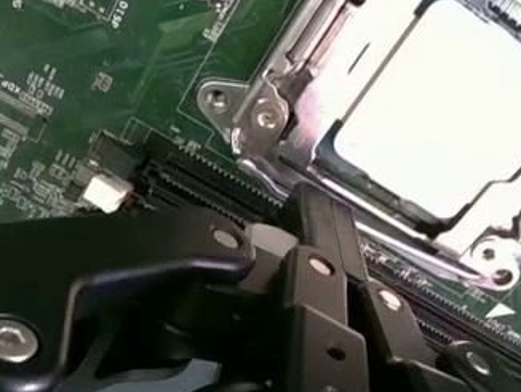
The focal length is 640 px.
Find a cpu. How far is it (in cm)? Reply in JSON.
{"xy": [448, 108], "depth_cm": 14.7}
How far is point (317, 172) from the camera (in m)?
0.159
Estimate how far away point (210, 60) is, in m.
0.151
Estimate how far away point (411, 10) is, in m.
0.137
